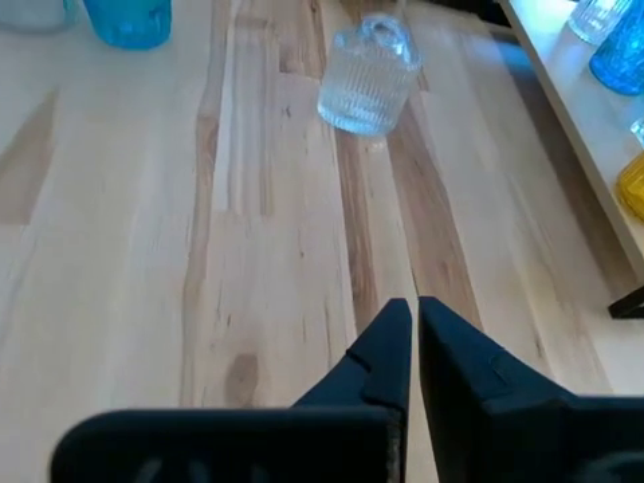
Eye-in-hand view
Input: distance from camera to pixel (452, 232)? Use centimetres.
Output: roughly 32.0 centimetres
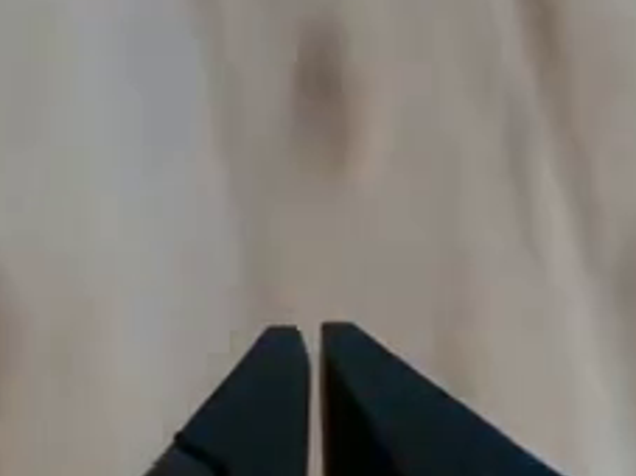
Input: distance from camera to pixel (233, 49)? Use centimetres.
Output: roughly 26.2 centimetres
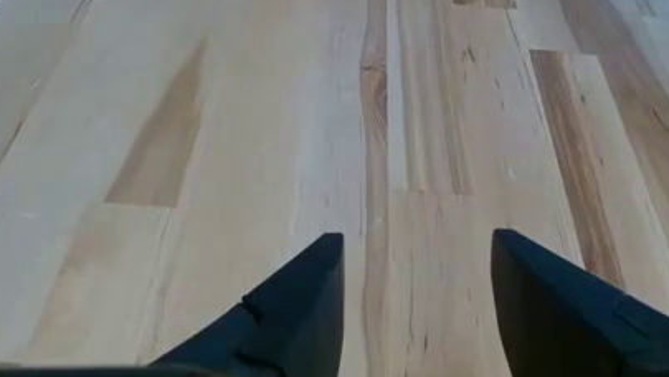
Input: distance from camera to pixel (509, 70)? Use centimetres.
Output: roughly 30.7 centimetres
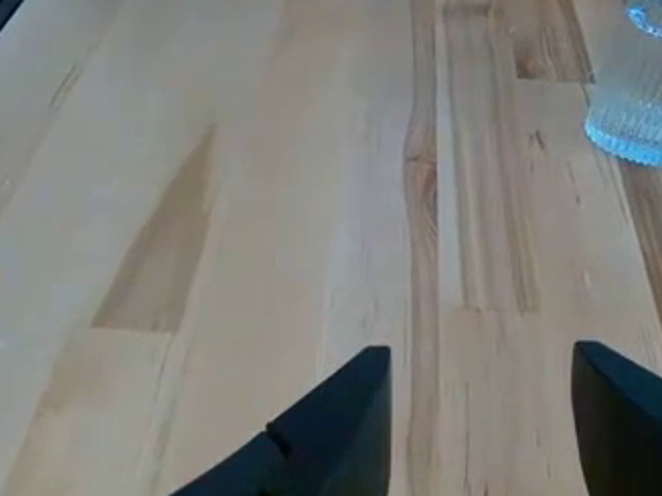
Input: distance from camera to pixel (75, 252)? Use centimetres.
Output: roughly 27.0 centimetres
